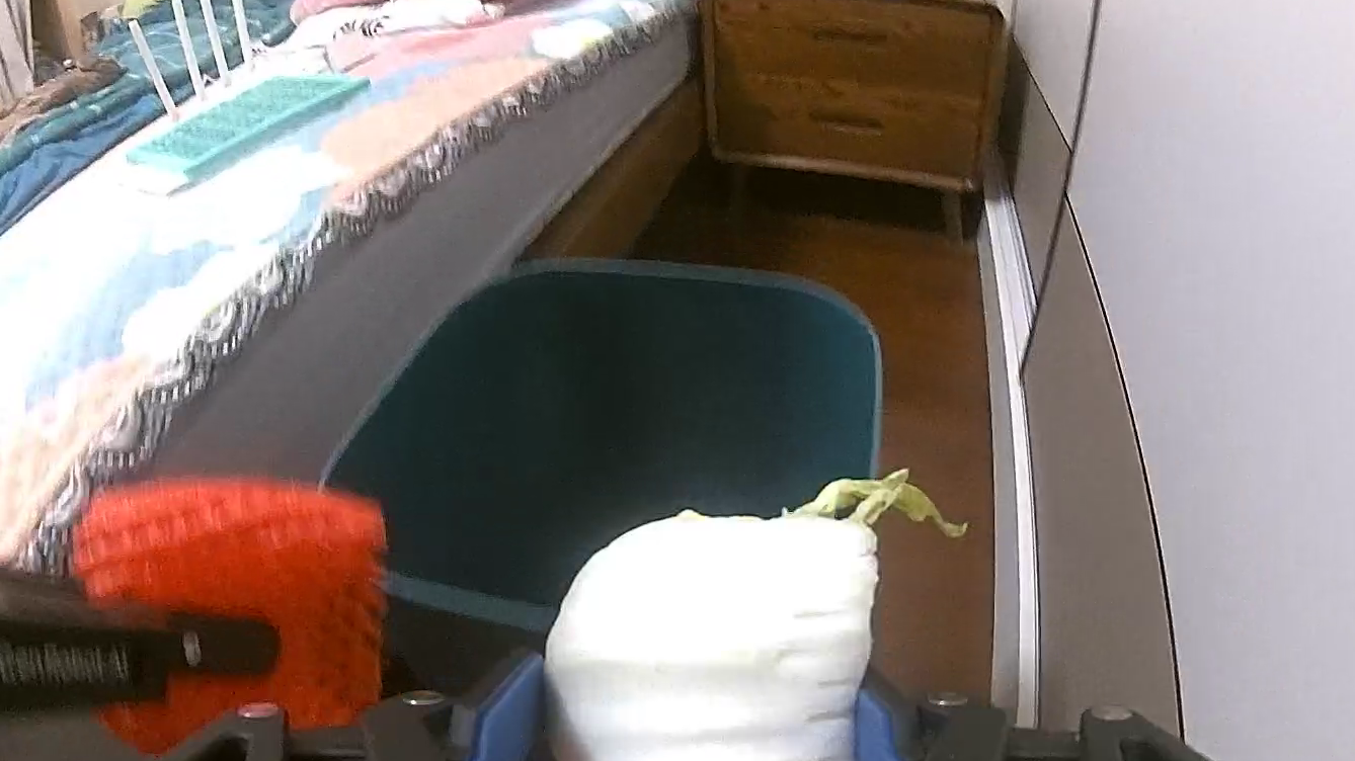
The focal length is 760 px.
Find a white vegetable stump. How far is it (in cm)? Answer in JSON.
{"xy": [715, 671], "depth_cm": 11.0}
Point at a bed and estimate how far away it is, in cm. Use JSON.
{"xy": [198, 246], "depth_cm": 41.4}
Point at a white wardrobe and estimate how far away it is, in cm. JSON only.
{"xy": [1312, 307], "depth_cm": 20.8}
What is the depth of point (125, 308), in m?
0.366
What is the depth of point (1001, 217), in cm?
112.2
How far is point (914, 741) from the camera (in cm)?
9.1
